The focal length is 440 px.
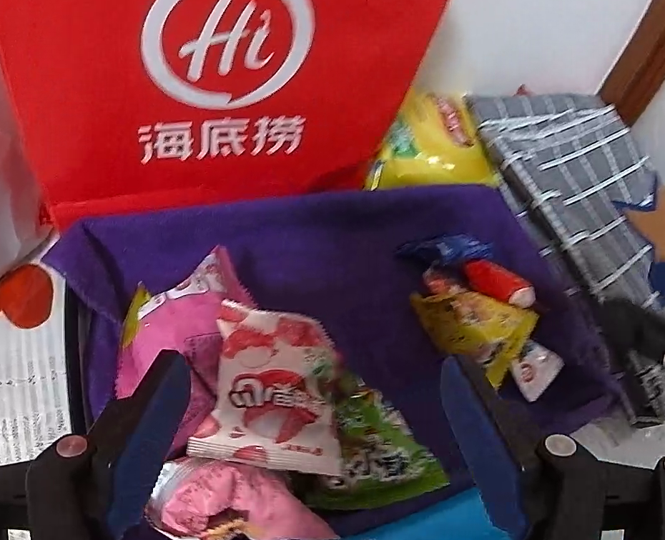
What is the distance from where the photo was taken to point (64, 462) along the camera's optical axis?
6.6 centimetres

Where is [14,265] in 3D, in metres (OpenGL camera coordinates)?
(-0.219, 0.000, -0.246)

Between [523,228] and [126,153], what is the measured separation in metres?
0.297

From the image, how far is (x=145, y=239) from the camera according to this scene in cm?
26.6

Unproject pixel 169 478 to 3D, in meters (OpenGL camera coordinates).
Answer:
(-0.069, -0.090, -0.164)

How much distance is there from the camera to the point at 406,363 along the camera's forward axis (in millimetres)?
279

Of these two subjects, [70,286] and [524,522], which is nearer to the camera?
[524,522]

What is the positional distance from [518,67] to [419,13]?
310mm

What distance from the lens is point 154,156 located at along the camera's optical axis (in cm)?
23.2

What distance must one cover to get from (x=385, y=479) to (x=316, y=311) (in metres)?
0.121

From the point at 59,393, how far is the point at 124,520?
0.649 feet

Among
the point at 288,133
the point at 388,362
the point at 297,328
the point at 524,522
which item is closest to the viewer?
the point at 524,522

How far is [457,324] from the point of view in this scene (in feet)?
0.813

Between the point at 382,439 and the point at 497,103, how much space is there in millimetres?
341

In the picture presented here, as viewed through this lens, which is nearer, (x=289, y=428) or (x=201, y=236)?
(x=289, y=428)

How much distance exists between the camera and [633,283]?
351 millimetres

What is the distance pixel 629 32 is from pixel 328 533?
664 mm

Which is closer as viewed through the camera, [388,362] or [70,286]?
[70,286]

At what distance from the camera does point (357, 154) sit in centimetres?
28.7

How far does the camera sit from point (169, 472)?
0.166m

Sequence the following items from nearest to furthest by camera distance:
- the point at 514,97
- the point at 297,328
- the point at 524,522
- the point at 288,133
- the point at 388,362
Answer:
1. the point at 524,522
2. the point at 297,328
3. the point at 288,133
4. the point at 388,362
5. the point at 514,97

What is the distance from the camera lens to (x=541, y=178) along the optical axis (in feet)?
1.100

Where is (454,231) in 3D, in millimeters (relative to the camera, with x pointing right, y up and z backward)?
(99, 31, -347)
